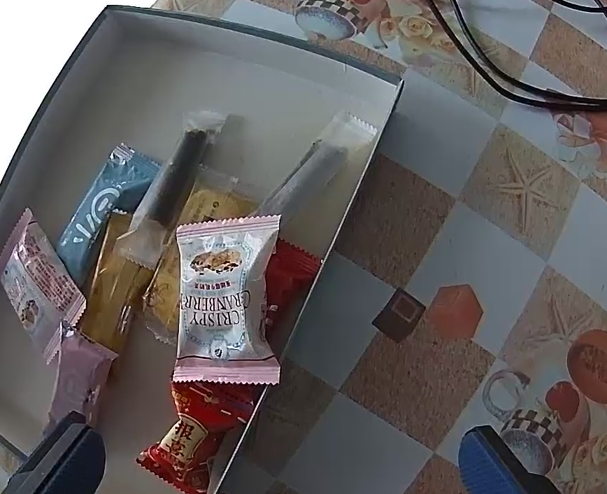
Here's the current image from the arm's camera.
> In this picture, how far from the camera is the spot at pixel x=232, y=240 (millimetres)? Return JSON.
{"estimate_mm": 202}
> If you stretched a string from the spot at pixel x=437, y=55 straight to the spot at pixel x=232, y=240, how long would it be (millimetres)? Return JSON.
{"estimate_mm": 175}
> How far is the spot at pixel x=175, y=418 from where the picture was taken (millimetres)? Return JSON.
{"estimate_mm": 215}
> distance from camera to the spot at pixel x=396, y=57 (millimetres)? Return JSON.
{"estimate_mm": 249}
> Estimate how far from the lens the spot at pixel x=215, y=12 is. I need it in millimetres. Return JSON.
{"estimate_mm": 267}
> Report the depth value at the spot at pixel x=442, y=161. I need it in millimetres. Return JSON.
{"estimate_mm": 235}
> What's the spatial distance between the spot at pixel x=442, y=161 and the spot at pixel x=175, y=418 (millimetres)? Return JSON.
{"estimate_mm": 206}
